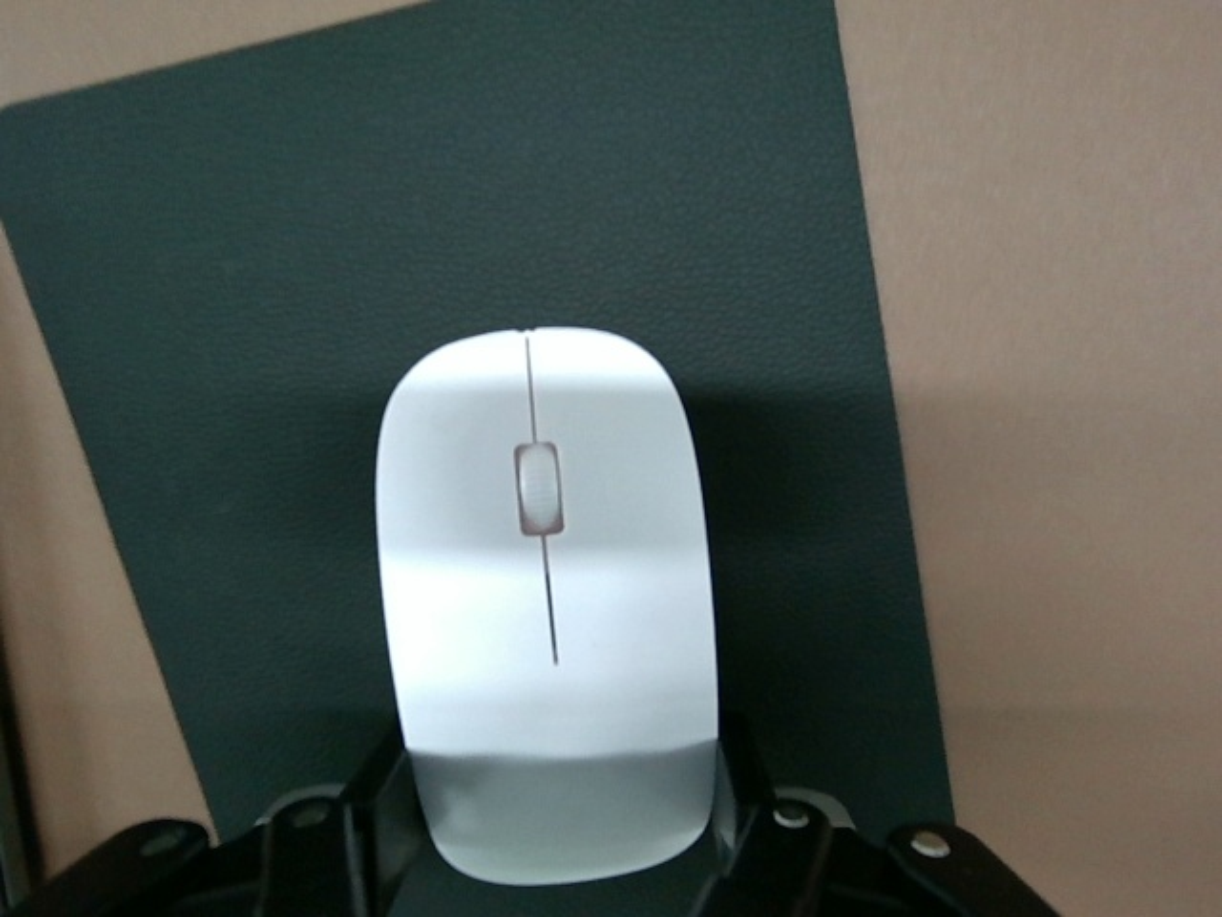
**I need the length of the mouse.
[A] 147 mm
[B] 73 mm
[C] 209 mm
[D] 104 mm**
D

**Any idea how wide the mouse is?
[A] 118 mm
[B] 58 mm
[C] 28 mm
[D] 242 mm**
B

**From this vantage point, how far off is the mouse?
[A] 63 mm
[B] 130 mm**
B

